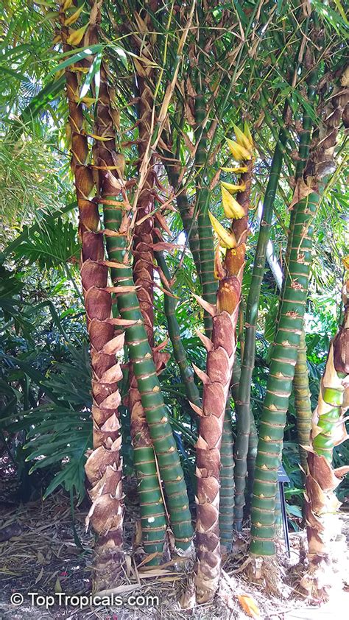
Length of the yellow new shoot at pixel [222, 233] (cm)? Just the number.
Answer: 13
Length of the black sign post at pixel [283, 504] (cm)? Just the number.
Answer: 32
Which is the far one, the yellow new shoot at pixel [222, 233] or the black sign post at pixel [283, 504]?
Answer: black sign post
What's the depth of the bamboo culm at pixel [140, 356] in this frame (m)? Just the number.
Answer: 2.27
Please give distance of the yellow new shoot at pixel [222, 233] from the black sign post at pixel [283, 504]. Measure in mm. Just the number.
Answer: 1033
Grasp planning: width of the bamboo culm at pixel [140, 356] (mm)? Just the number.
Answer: 73
